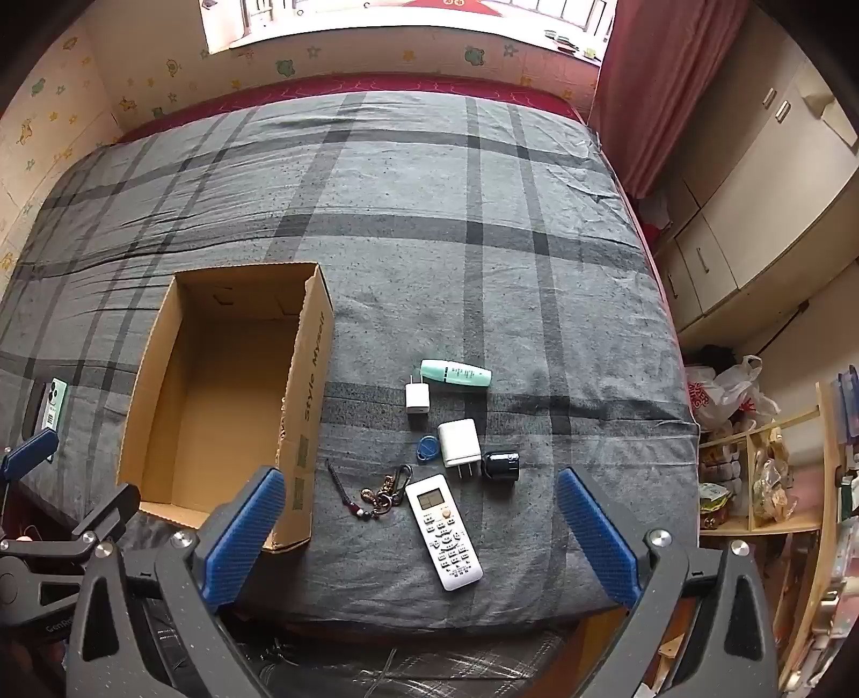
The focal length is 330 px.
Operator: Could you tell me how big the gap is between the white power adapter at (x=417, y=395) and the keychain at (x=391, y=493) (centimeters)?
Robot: 6
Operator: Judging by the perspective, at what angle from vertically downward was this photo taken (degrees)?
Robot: 25
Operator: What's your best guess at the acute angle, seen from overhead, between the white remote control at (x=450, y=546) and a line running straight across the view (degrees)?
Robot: 69
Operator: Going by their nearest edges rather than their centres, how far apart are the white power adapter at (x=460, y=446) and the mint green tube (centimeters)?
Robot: 5
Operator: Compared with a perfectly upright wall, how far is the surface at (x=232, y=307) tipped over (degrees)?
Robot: 9
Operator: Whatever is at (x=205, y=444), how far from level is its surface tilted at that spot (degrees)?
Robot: 1
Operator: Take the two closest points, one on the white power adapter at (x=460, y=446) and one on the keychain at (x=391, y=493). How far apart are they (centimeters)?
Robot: 4
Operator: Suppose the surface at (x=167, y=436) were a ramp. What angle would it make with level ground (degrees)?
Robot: 88
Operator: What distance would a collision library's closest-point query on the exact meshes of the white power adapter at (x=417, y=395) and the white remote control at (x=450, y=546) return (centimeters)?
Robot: 8
